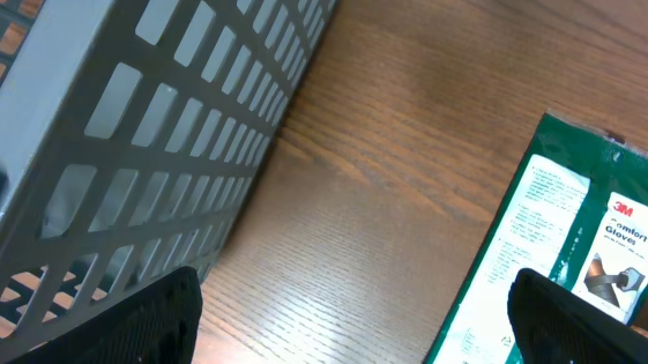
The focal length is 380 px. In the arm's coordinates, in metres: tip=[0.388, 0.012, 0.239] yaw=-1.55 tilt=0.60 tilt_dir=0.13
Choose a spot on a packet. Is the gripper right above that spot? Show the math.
Packet: pixel (591, 218)
Where the gripper would land: (371, 232)
Error right in the picture ≈ 0.182 m
Error up in the picture ≈ 0.013 m
Picture right, in the arm's axes = (cos(yaw), sin(yaw)) = (cos(-1.55), sin(-1.55)) = (0.021, -1.000)
Picture up, in the arm's axes = (-sin(yaw), cos(yaw)) = (1.000, 0.021)
Move = error right × picture right + error up × picture up = 0.182 × (0.021, -1.000) + 0.013 × (1.000, 0.021) = (0.017, -0.182) m
Target = tip + move = (0.388, 0.012) + (0.017, -0.182) = (0.405, -0.170) m
Distance to move = √(0.017² + (-0.182)²) = 0.183 m
Lined up (within 0.02 m)? 0.183 ≥ 0.02, so no
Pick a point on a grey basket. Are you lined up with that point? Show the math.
Grey basket: pixel (139, 103)
Where the gripper would land: (371, 232)
Error right in the picture ≈ -0.077 m
Error up in the picture ≈ 0.057 m
Picture right, in the arm's axes = (cos(yaw), sin(yaw)) = (cos(-1.55), sin(-1.55)) = (0.021, -1.000)
Picture up, in the arm's axes = (-sin(yaw), cos(yaw)) = (1.000, 0.021)
Move = error right × picture right + error up × picture up = -0.077 × (0.021, -1.000) + 0.057 × (1.000, 0.021) = (0.055, 0.078) m
Target = tip + move = (0.388, 0.012) + (0.055, 0.078) = (0.443, 0.090) m
Distance to move = √(0.055² + 0.078²) = 0.095 m
Lined up (within 0.02 m)? 0.095 ≥ 0.02, so no
